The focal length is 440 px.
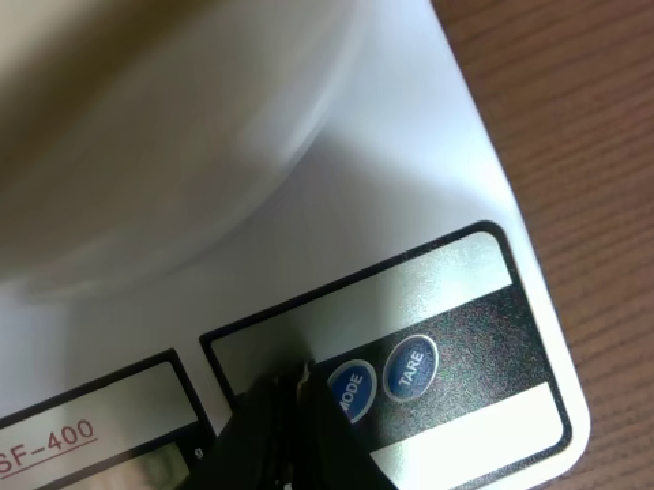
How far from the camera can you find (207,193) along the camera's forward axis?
0.295ft

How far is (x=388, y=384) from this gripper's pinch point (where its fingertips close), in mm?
22

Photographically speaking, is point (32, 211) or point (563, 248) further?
point (563, 248)

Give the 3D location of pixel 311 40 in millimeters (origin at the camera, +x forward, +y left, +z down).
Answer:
(91, 3, -42)

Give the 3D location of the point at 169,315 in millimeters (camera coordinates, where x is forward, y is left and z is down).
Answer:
(90, 33, 15)

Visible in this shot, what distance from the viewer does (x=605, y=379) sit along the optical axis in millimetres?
117

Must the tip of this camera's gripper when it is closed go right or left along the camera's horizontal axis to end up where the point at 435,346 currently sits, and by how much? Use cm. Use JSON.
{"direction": "right", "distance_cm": 3.1}

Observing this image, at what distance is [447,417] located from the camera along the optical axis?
3.88 inches

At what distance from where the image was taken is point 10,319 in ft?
0.291

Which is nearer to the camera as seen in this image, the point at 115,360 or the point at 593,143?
the point at 115,360

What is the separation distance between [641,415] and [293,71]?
0.121 metres

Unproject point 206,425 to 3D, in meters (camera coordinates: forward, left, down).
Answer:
(0.093, 0.026, 0.039)

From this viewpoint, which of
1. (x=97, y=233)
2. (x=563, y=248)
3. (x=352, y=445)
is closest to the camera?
(x=352, y=445)

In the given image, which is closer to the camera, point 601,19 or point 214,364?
point 214,364

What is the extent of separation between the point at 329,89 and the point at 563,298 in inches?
3.13

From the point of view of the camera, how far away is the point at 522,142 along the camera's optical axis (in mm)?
117

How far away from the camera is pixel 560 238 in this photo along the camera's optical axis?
11.7cm

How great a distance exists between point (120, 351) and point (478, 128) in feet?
0.290

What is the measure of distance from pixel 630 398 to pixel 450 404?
0.178ft

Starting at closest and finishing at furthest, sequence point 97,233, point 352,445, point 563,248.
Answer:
point 352,445
point 97,233
point 563,248

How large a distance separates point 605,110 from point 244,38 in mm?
94

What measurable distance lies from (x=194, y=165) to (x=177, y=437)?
0.190 feet

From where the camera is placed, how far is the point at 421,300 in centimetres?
9.5

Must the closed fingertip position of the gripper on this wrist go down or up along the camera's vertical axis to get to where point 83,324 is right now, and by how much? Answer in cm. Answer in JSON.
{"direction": "up", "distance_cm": 1.7}

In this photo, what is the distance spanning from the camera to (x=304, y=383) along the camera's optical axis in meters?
0.088

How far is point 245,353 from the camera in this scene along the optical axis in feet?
0.302

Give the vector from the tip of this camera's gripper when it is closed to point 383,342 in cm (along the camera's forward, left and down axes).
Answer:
(0.0, -2.0, -1.3)
